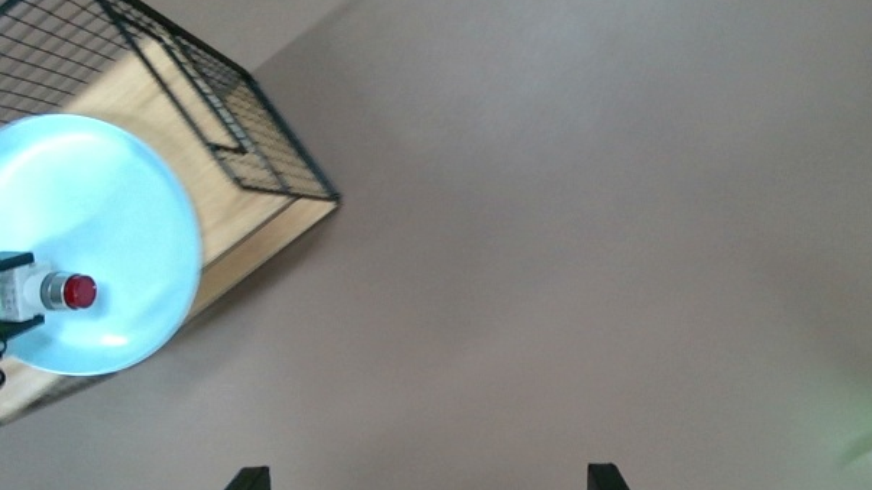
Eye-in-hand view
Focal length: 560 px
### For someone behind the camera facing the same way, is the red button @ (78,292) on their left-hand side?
yes

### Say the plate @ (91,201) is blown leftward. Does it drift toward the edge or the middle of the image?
the edge

